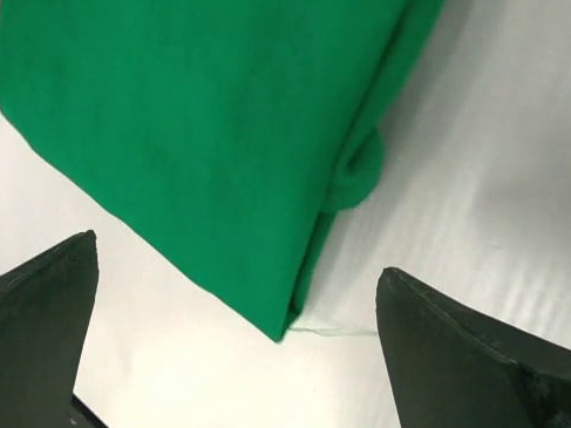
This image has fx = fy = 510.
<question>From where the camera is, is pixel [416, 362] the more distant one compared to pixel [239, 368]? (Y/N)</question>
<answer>N</answer>
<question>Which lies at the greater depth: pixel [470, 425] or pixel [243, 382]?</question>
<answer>pixel [243, 382]</answer>
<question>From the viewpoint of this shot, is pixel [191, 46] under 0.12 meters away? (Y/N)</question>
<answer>N</answer>
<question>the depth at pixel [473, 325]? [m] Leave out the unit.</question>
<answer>0.099</answer>
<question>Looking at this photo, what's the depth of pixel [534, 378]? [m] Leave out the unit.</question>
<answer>0.072</answer>
